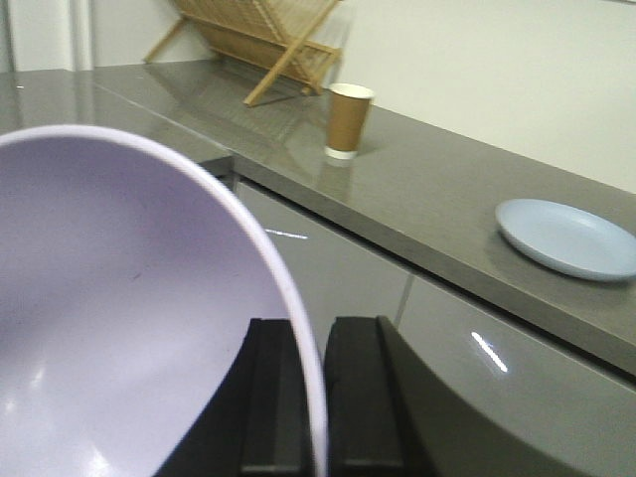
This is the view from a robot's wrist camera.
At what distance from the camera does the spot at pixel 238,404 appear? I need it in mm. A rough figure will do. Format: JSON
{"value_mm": 86}
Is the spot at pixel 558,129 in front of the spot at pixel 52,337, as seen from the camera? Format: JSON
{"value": false}
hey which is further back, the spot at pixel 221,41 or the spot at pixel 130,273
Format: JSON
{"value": "spot at pixel 221,41"}
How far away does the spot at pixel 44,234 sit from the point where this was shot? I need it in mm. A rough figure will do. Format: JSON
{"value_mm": 151}
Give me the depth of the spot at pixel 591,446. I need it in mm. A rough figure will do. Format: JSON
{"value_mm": 691}
